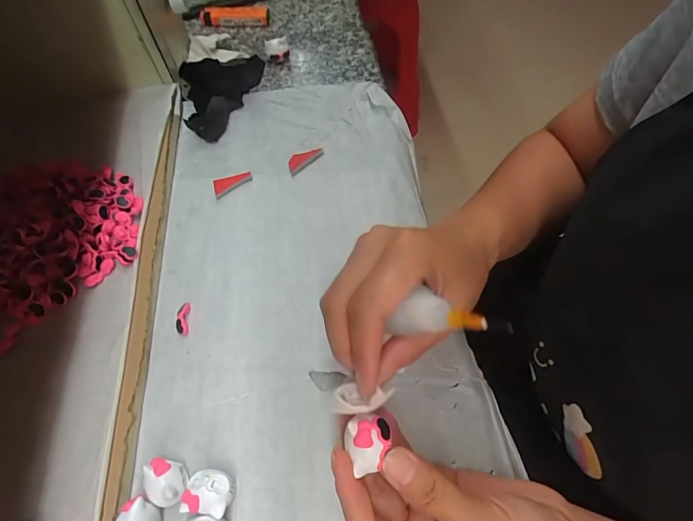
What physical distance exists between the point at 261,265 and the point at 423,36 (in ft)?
4.27

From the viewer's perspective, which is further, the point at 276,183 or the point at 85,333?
the point at 276,183

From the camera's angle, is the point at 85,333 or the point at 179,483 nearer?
the point at 179,483

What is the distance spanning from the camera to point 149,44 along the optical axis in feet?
1.12

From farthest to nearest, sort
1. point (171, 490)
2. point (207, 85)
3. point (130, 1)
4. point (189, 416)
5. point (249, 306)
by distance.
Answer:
point (207, 85), point (130, 1), point (249, 306), point (189, 416), point (171, 490)

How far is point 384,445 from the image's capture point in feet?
0.58

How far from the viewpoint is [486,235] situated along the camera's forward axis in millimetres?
234

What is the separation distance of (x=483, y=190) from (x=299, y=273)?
158 millimetres

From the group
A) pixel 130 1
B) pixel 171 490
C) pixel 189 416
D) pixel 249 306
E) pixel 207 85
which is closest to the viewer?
pixel 171 490

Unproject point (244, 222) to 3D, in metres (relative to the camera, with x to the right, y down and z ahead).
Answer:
(-0.083, -0.031, 0.313)

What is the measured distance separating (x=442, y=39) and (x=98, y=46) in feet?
4.42

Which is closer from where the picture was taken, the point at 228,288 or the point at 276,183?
the point at 228,288

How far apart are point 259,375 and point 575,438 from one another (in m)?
0.20

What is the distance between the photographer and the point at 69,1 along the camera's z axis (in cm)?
30.1

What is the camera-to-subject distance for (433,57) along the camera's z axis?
1.42 m

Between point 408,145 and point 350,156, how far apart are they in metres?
0.06

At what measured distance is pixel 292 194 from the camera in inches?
12.97

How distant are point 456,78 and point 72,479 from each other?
67.35 inches

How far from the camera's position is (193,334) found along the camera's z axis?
0.27 m

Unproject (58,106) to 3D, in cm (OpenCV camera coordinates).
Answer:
(-26.3, -14.1, 35.4)

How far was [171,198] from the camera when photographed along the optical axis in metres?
0.33

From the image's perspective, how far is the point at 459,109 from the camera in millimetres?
1658

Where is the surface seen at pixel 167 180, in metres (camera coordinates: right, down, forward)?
(-0.150, -0.067, 0.323)
